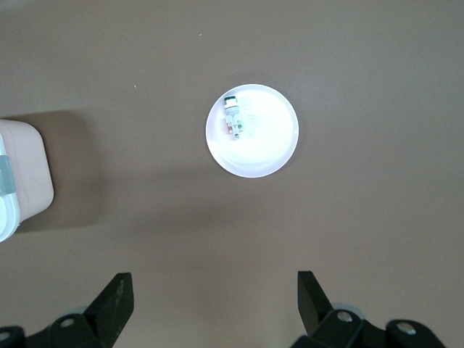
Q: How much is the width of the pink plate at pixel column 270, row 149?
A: approximately 18.7 cm
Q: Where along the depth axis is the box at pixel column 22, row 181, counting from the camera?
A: approximately 51.3 cm
